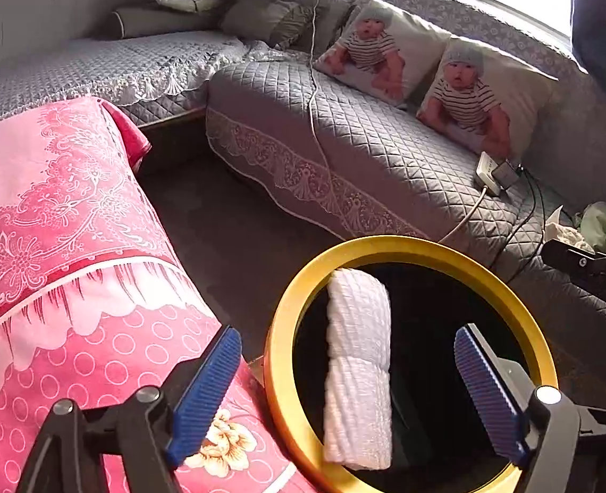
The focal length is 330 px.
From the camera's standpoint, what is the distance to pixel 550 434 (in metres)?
0.05

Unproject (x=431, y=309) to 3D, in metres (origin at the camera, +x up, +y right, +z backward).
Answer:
(-0.072, 0.144, -0.343)

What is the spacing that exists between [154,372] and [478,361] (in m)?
0.17

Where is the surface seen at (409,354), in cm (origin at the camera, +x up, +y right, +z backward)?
(-13.3, 12.6, -36.8)

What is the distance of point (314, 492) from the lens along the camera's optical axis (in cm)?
15.1

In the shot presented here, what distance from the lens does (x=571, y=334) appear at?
1.640 ft

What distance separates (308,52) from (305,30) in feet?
0.41

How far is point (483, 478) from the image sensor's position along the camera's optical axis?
0.609 ft

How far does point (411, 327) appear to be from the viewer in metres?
0.36

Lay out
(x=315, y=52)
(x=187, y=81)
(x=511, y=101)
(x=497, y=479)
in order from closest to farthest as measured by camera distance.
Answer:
(x=497, y=479) < (x=511, y=101) < (x=187, y=81) < (x=315, y=52)

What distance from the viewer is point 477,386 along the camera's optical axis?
8.7 cm

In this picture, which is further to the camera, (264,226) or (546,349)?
(264,226)

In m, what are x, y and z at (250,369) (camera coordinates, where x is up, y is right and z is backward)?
(-0.091, -0.041, -0.229)

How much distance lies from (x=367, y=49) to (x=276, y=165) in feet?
1.80

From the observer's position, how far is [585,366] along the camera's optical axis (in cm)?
48.8

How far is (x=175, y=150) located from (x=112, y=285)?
1.00 metres

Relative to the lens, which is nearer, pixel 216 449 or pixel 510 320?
pixel 216 449

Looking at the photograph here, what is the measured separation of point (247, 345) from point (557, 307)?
704 mm

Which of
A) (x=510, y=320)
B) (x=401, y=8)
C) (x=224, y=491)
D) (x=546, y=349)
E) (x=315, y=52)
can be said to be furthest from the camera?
(x=315, y=52)

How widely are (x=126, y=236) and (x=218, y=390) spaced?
191 mm

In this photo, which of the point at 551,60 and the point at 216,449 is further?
the point at 551,60

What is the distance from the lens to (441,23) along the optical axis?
0.96 meters

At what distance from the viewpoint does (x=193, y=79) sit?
0.93 m
